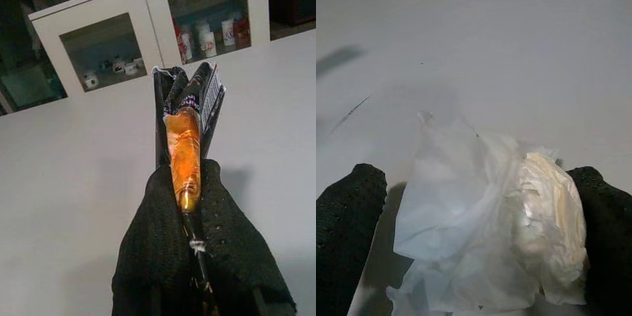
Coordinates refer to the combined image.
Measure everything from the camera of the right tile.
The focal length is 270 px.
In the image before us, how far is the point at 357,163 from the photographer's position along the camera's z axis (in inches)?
4.76

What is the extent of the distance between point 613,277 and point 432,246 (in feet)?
0.154

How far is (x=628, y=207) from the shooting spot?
0.071 m

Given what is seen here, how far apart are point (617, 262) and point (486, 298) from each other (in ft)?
0.113

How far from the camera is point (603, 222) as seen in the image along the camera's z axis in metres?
0.076

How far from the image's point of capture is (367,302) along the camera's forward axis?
80 mm

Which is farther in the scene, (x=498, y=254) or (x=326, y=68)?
(x=326, y=68)

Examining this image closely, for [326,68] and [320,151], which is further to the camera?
[326,68]

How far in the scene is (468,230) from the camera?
74mm

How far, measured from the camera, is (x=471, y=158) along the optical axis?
0.086 metres

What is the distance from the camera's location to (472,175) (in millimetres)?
83

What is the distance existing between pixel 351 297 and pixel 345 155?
7.3cm

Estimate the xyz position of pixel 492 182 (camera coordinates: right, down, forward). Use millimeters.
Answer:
(5, 7, 82)

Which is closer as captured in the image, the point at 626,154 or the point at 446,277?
the point at 446,277

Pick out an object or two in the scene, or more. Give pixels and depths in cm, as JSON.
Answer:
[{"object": "crumpled tissue", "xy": [486, 217], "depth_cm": 7.6}]

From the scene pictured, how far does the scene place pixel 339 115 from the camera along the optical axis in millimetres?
143

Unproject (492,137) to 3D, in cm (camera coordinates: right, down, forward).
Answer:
(0.6, -0.7, 9.5)
